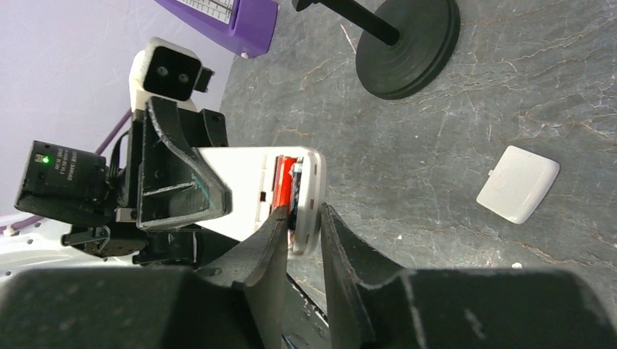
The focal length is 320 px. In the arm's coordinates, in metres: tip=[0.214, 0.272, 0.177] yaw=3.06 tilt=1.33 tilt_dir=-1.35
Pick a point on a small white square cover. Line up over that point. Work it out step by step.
Small white square cover: at (523, 174)
Spot straight below the gripper: (304, 211)
Offset right in the picture ≈ 0.048 m
Offset up in the picture ≈ 0.036 m
Picture right, in the arm's axes = (cos(yaw), sin(yaw)) = (cos(3.06), sin(3.06)) = (-0.997, 0.082)
Picture up, in the arm's axes = (-sin(yaw), cos(yaw)) = (-0.082, -0.997)
Move = offset right * picture right + offset up * picture up = 0.048 * (-0.997, 0.082) + 0.036 * (-0.082, -0.997) = (-0.051, -0.032) m
New position = tip + move = (0.214, 0.272) + (-0.051, -0.032) = (0.163, 0.240) m
Length of the move = sqrt((-0.051)^2 + (-0.032)^2) = 0.060 m
Lined up before the move (within 0.02 m)? 0.060 >= 0.02, so no
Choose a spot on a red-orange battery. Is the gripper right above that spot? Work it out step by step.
Red-orange battery: at (284, 178)
Spot straight below the gripper: (304, 211)
Offset right in the picture ≈ -0.007 m
Offset up in the picture ≈ 0.016 m
Picture right, in the arm's axes = (cos(yaw), sin(yaw)) = (cos(3.06), sin(3.06)) = (-0.997, 0.082)
Picture up, in the arm's axes = (-sin(yaw), cos(yaw)) = (-0.082, -0.997)
Move = offset right * picture right + offset up * picture up = -0.007 * (-0.997, 0.082) + 0.016 * (-0.082, -0.997) = (0.006, -0.017) m
New position = tip + move = (0.214, 0.272) + (0.006, -0.017) = (0.220, 0.255) m
Length of the move = sqrt(0.006^2 + (-0.017)^2) = 0.018 m
Lined up (within 0.02 m)? 0.018 < 0.02, so yes
